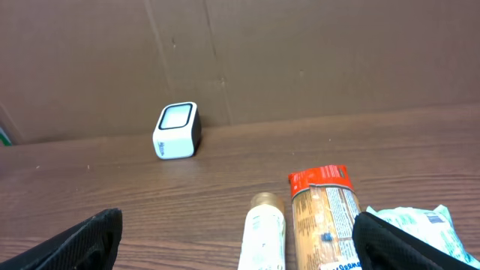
In the photo, does the gold cap appear to the left of the hand?
no
How much more must the gripper move forward for its fingers to be level with the white barcode scanner? Roughly is fine. Tell me briefly.
About 0.41 m.
how far in front of the tool tip is the gold cap, along the approach
Roughly is fine. Tell me briefly.
0.17 m from the fingertips.
Could you work out how far sideways the hand must move to line up with the white barcode scanner? Roughly is fine. Tell me briefly.
0.13 m left.
